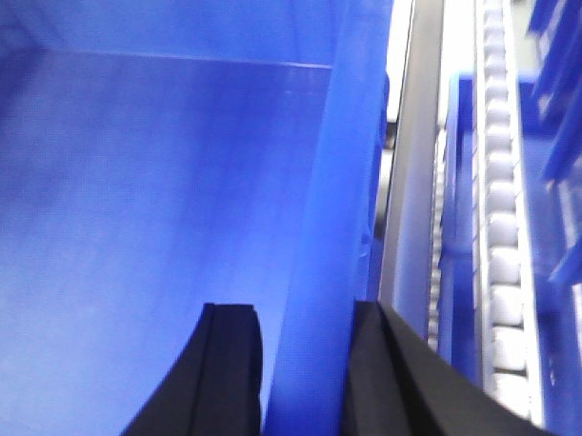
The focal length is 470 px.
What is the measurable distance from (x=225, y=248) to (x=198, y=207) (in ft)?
0.11

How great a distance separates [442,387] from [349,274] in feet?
0.13

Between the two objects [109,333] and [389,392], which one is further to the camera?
[109,333]

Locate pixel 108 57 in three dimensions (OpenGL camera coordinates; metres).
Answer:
(-0.141, 0.124, -0.358)

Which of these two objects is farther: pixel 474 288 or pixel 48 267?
pixel 474 288

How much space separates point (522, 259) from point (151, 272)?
28.3 centimetres

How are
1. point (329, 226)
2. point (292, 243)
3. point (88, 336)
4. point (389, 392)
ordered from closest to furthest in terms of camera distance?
point (389, 392), point (329, 226), point (88, 336), point (292, 243)

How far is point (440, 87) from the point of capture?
45.9 centimetres

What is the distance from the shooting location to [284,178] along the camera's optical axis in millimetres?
301

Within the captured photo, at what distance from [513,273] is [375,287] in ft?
0.38

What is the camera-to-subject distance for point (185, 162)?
30.4cm

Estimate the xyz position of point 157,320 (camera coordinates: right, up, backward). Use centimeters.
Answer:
(-7.8, -6.0, -27.7)

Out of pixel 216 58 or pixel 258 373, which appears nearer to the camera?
pixel 258 373

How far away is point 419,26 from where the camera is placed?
1.649 feet

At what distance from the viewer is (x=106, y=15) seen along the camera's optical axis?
1.191ft

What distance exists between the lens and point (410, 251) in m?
0.36

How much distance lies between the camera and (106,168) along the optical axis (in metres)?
0.30

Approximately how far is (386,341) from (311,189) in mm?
41

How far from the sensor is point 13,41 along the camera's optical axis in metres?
0.37

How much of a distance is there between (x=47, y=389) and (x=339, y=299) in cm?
23.2

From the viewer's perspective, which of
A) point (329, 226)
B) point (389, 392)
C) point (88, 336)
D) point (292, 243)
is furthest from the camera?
point (292, 243)

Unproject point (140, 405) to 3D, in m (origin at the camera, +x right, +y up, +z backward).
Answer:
(-0.087, -0.108, -0.274)

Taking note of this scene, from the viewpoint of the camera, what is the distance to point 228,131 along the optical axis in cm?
31.6
